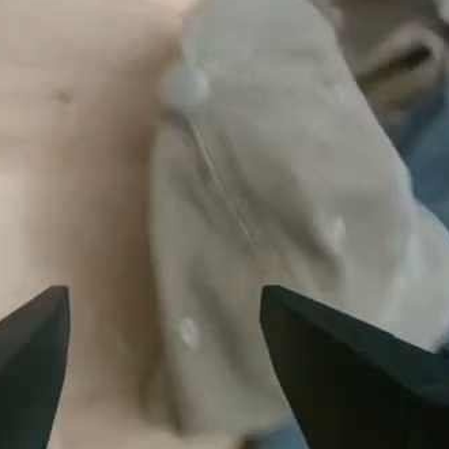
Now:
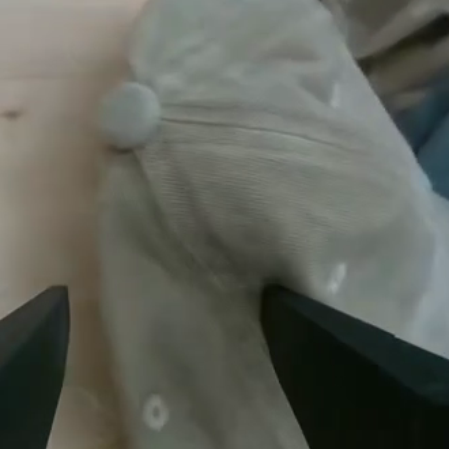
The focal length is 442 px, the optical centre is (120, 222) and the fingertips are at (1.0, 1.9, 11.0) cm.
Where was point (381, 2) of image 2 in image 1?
[369, 30]
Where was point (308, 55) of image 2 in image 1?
[317, 60]
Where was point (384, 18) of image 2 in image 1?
[371, 44]
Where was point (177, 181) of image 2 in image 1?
[218, 144]
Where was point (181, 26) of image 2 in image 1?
[223, 28]
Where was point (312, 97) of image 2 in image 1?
[321, 89]
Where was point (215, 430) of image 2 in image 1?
[237, 350]
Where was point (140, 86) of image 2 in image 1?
[193, 67]
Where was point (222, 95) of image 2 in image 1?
[254, 83]
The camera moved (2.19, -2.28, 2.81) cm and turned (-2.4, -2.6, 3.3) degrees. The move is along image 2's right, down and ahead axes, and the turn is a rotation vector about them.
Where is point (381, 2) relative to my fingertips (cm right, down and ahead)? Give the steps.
In image 1: (369, 30)
Lens distortion: small
Corrected for the turn = (369, 30) rotated by (2.4, 2.6, -3.3) degrees = (389, -13)
Parallax in y = -13 − 2 = -15 px
Pixels from centre = -13 − 222 = -235 px
Depth = (focal length × move down − pixels from centre × move ahead) ÷ parallax = (442 × (-2.28) − (-235) × 2.81) ÷ (-15) = (-1007.76 − (-660.35)) ÷ (-15) = -347.41 ÷ (-15) = 23.2 cm
Right of the camera ≈ 13.9 cm
Down from the camera ≈ -11.7 cm
Offset = (right, down, depth) − fingertips = (13.9, -11.7, 23.2) − (1.0, 1.9, 11.0) = (12.9, -13.6, 12.2) cm
Between the fingers? no
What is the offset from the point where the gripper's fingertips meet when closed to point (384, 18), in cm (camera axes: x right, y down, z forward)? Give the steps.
In image 1: (371, 44)
Lens distortion: small
Corrected for the turn = (371, 44) rotated by (2.4, 2.6, -3.3) degrees = (392, 1)
Parallax in y = 1 − 18 = -17 px
Pixels from centre = 1 − 222 = -221 px
Depth = (focal length × move down − pixels from centre × move ahead) ÷ parallax = (442 × (-2.28) − (-221) × 2.81) ÷ (-17) = (-1007.76 − (-621.01)) ÷ (-17) = -386.75 ÷ (-17) = 22.8 cm
Right of the camera ≈ 13.8 cm
Down from the camera ≈ -10.7 cm
Offset = (right, down, depth) − fingertips = (13.8, -10.7, 22.8) − (1.0, 1.9, 11.0) = (12.8, -12.6, 11.8) cm
Between the fingers? no
